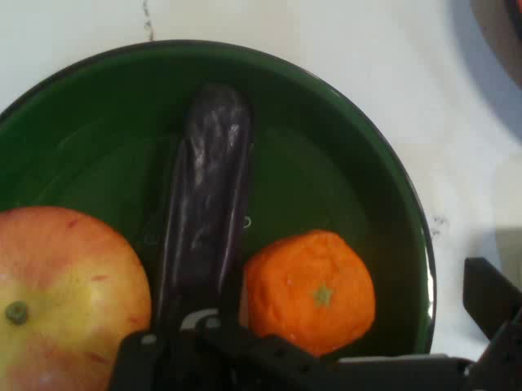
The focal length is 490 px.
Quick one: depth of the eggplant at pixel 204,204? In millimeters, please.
215
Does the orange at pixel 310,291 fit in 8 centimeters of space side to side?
Yes
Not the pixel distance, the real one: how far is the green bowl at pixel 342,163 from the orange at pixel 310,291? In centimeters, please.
7.9
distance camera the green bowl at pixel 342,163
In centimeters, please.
25.1
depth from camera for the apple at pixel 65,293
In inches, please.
6.6
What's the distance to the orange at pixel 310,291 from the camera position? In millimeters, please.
198
